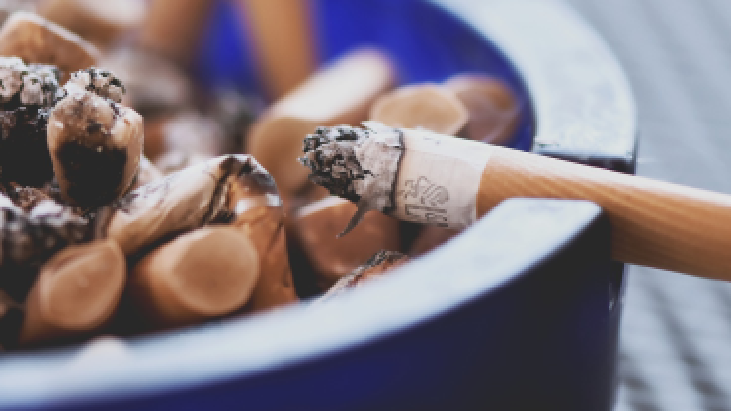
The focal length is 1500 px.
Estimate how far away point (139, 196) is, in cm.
13.7
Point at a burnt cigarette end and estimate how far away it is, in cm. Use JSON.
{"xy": [93, 143], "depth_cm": 13.5}
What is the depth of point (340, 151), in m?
0.141
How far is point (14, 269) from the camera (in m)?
0.129
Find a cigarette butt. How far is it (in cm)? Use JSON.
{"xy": [514, 172], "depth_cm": 13.6}
